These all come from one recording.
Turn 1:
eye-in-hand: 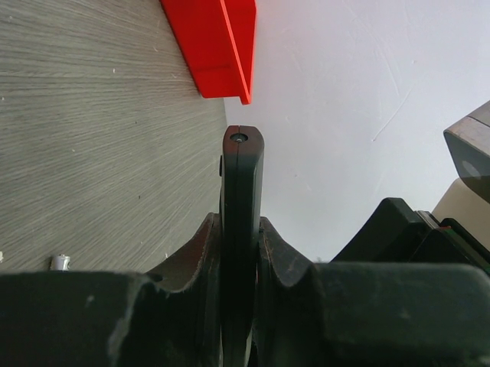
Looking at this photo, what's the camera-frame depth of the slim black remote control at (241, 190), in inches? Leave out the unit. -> 3.6
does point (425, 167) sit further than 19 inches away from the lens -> yep
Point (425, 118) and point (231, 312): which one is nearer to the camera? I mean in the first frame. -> point (231, 312)
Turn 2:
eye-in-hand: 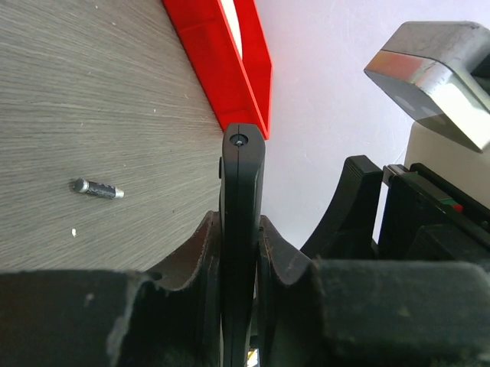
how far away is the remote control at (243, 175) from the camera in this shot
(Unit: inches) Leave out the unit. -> 3.4
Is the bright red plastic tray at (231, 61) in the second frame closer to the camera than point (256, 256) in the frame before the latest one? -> nope
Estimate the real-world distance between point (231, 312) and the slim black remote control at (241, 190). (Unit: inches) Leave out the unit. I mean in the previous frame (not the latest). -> 1.8
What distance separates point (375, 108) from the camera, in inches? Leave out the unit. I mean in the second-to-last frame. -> 24.7
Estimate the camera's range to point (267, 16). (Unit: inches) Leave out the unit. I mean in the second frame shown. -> 27.4
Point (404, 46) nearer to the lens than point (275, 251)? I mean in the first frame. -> nope
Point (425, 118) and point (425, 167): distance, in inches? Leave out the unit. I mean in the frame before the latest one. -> 4.2
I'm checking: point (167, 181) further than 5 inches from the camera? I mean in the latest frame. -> yep
